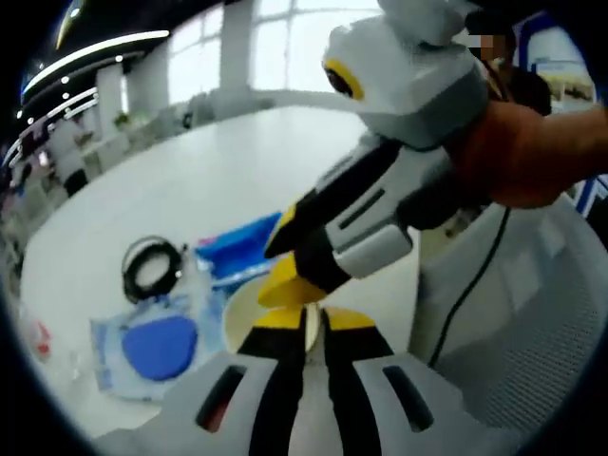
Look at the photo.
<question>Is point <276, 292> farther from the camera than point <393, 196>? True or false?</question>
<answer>True</answer>
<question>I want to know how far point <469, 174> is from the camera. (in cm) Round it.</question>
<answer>7 cm</answer>
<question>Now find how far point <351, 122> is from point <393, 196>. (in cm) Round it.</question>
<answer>134 cm</answer>
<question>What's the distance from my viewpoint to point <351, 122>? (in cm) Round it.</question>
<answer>121 cm</answer>
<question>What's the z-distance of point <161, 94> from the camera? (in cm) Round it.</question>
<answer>280 cm</answer>
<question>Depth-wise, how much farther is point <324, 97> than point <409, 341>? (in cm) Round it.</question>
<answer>184 cm</answer>
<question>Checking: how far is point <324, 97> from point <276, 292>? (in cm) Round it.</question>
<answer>245 cm</answer>
